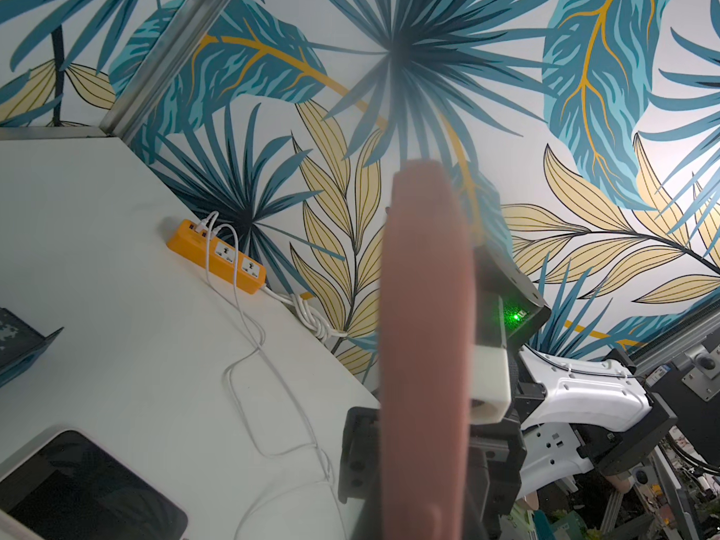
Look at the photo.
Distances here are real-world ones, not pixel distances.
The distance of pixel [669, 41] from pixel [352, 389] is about 801 mm.
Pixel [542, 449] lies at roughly 433 mm from the camera.
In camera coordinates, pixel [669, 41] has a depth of 482 mm.
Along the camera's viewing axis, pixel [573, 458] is 401 mm out.
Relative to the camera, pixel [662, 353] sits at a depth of 643 mm.
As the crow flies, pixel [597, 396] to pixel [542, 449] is 149 mm.
